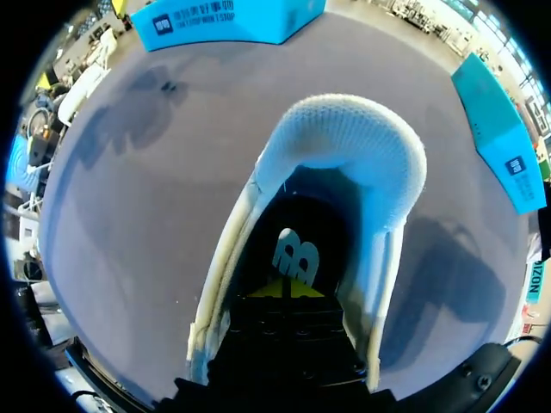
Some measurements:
**Question:** Any idea how far the surface at x=259, y=194 is from the surface at x=292, y=79 in metres? No need to be exact.
**Answer:** 0.20 metres.

**Question:** Along the optical axis, what's the offset from the surface at x=158, y=328 to the surface at x=219, y=95 in metres? No need to be exact.
**Answer:** 0.05 metres.

**Question:** What's the camera depth reading for the surface at x=292, y=79 in metres? No need to be exact.
**Answer:** 0.18 metres.

**Question:** Would you say the surface at x=330, y=89 sits under 0.4 metres away from the camera?
**Answer:** Yes.

**Question:** Tell me the distance from the viewpoint to the surface at x=321, y=300. (in metres) No need to be exact.
**Answer:** 0.08 metres.

